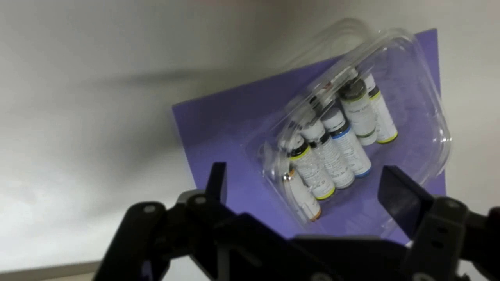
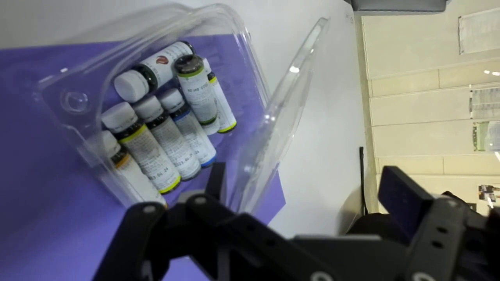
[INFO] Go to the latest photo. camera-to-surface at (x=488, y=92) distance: 3417 mm
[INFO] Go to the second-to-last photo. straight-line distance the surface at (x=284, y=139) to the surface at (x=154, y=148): 112 mm
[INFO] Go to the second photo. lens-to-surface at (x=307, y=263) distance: 74 mm
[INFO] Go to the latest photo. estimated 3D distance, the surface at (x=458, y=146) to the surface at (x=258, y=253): 4524 mm
